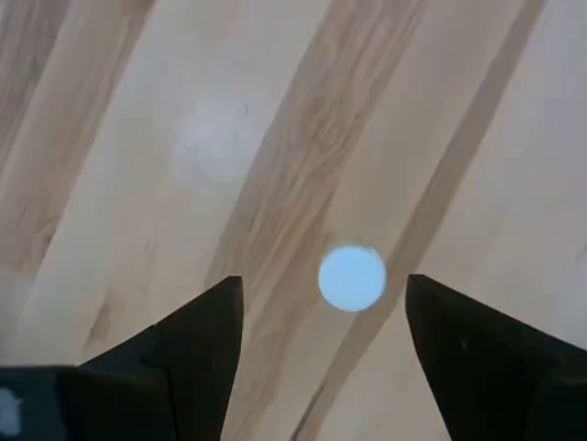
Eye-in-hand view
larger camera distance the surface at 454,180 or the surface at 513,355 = surface at 454,180
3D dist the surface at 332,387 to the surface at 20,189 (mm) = 214
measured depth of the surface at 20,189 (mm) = 229
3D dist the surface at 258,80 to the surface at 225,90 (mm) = 19
